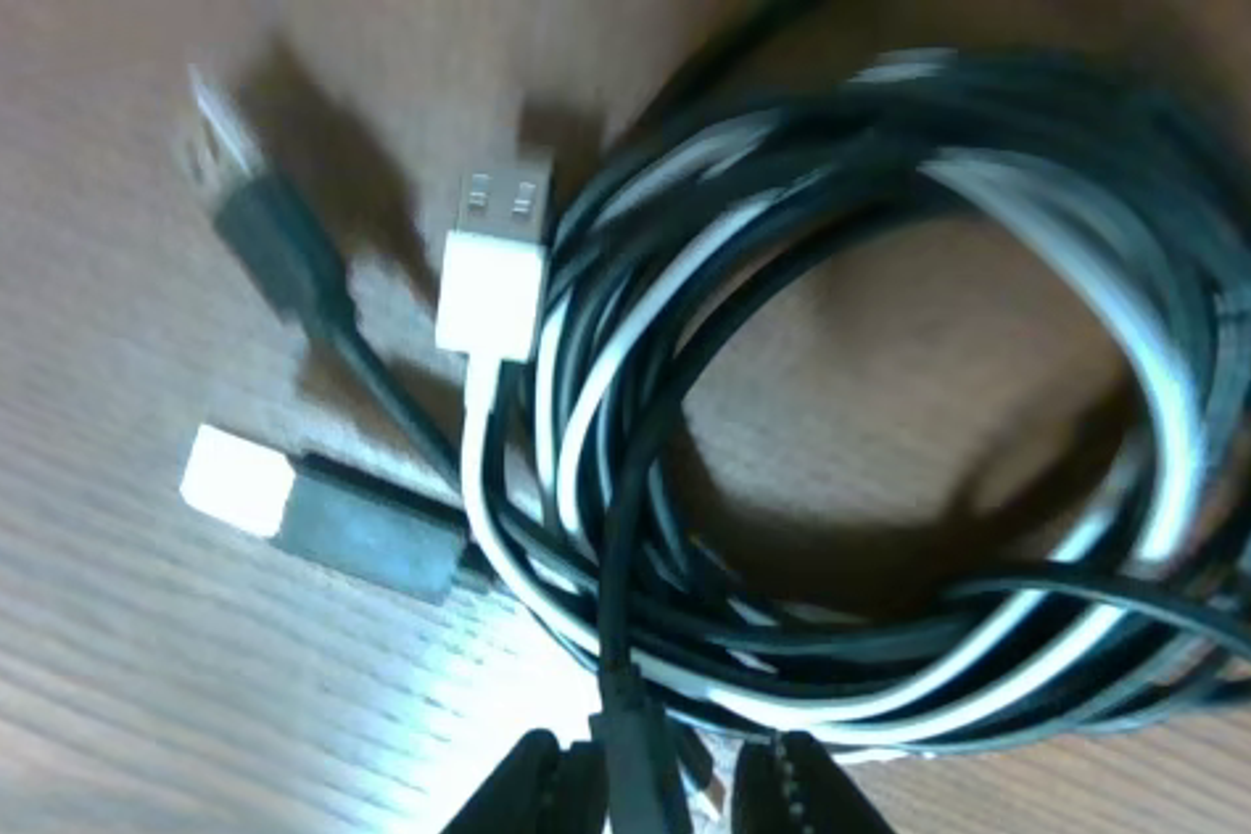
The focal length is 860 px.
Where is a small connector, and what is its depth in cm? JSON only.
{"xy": [494, 241], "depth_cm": 10.7}
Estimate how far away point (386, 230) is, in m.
0.128
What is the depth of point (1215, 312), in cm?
11.8
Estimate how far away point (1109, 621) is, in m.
0.125
